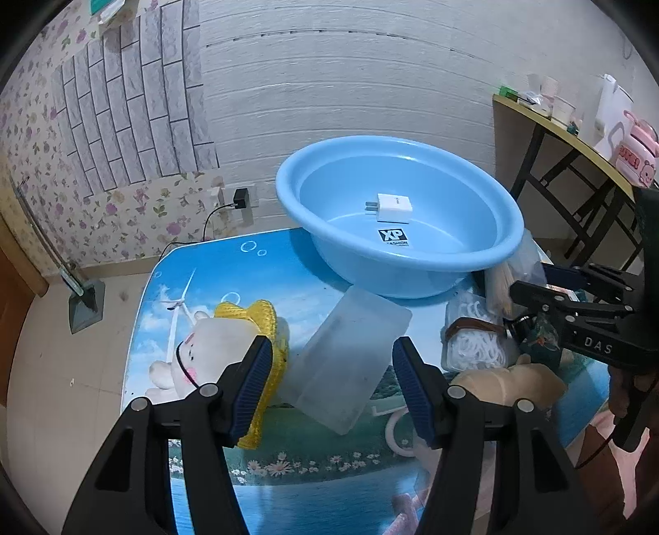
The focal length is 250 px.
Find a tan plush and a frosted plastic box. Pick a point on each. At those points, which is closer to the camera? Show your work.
Tan plush: pixel (505, 383), depth ≈ 13.2 cm
Frosted plastic box: pixel (346, 363), depth ≈ 20.2 cm
Depths: 13.2 < 20.2
Closer to the camera: tan plush
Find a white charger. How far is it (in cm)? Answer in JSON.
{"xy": [393, 207], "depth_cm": 30.9}
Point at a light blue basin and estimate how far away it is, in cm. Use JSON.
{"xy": [288, 194], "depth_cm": 19.9}
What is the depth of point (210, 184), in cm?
73.0
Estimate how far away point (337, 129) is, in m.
0.65
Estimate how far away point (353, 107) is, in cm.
60.4
